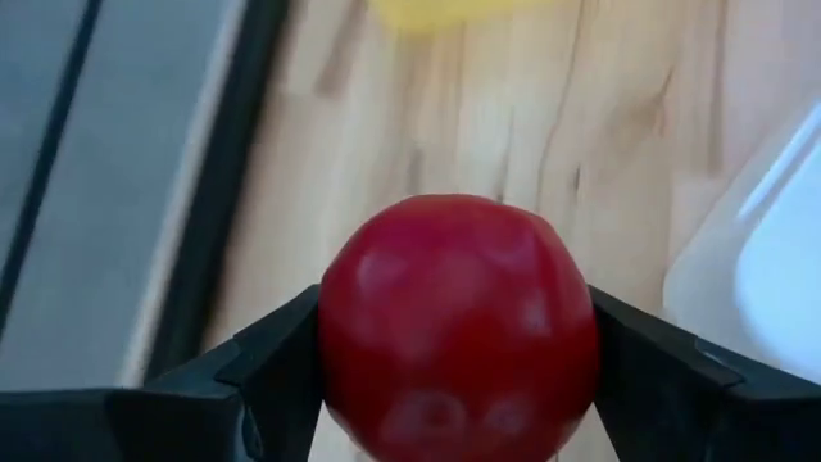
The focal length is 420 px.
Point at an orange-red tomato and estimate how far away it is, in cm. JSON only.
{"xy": [459, 338], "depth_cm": 7.4}
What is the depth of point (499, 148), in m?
0.218
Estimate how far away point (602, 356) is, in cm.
8.9
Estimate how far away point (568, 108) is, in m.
0.215
